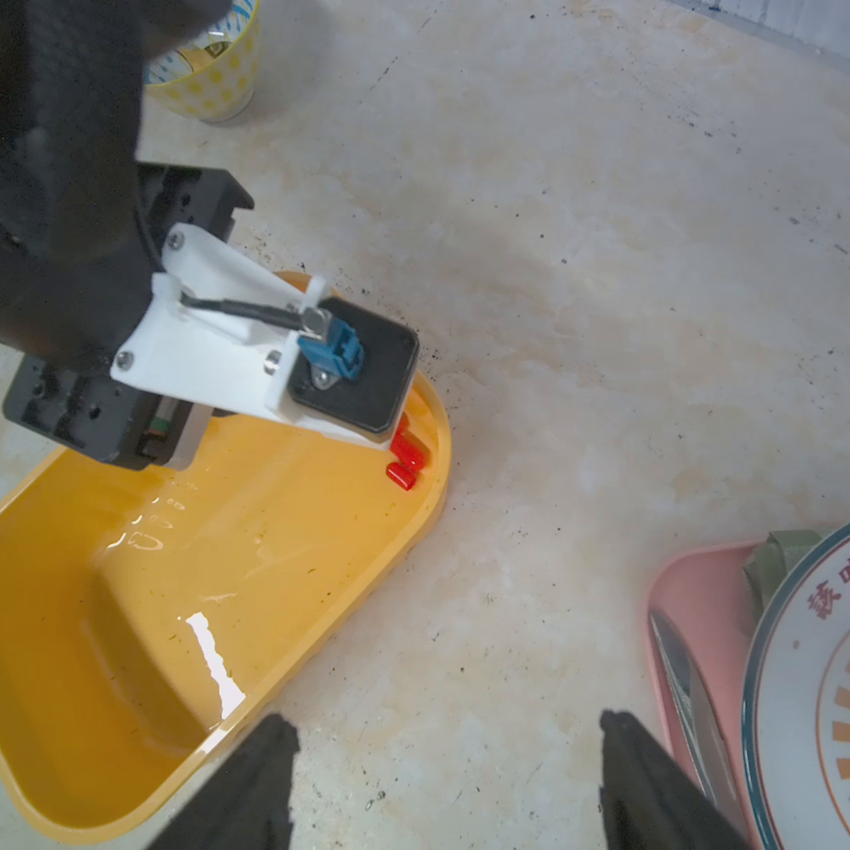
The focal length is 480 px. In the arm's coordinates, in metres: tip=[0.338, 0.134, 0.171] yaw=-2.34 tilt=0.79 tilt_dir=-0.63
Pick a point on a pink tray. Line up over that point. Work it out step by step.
Pink tray: pixel (698, 591)
Spot straight below the gripper: (496, 657)
Error right in the picture ~ 0.102 m
Error up in the picture ~ 0.030 m
Picture right, in the arm's axes = (cos(yaw), sin(yaw)) = (cos(-2.34), sin(-2.34)) = (-0.696, -0.718)
Picture up, in the arm's axes = (-sin(yaw), cos(yaw)) = (0.718, -0.696)
Move = error right * picture right + error up * picture up = 0.102 * (-0.696, -0.718) + 0.030 * (0.718, -0.696) = (-0.049, -0.094) m
Goal = tip + move = (0.338, 0.134) + (-0.049, -0.094) = (0.289, 0.040) m
Length of the move = sqrt((-0.049)**2 + (-0.094)**2) = 0.106 m
Lined up to begin with (within 0.02 m)? 0.106 >= 0.02, so no
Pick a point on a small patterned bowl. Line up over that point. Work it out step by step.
Small patterned bowl: pixel (202, 78)
Spot straight below the gripper: (496, 657)
Error right in the picture ~ -0.190 m
Error up in the picture ~ 0.344 m
Picture right, in the arm's axes = (cos(yaw), sin(yaw)) = (cos(-2.34), sin(-2.34)) = (-0.696, -0.718)
Picture up, in the arm's axes = (-sin(yaw), cos(yaw)) = (0.718, -0.696)
Move = error right * picture right + error up * picture up = -0.190 * (-0.696, -0.718) + 0.344 * (0.718, -0.696) = (0.379, -0.103) m
Goal = tip + move = (0.338, 0.134) + (0.379, -0.103) = (0.717, 0.031) m
Length of the move = sqrt(0.379**2 + (-0.103)**2) = 0.393 m
Lined up to begin with (within 0.02 m)? 0.393 >= 0.02, so no
